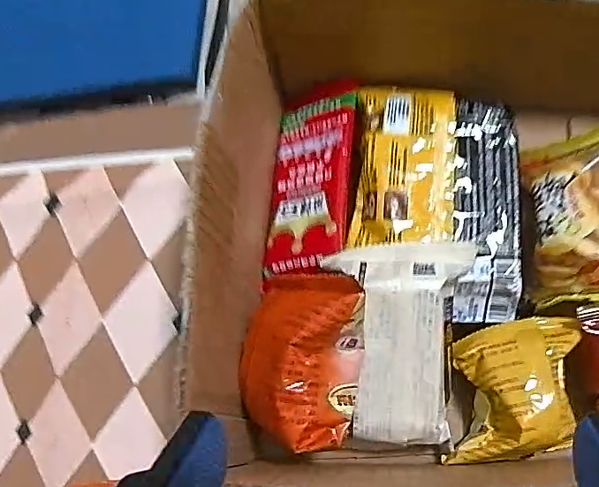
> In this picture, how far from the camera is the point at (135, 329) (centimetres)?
34.2 cm
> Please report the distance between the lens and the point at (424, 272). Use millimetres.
261 mm
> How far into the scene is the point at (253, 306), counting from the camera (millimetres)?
301 mm
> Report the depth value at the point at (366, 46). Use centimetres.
31.5 cm
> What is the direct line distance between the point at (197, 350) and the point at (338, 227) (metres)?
0.113 m
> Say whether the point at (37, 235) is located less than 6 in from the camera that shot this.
no
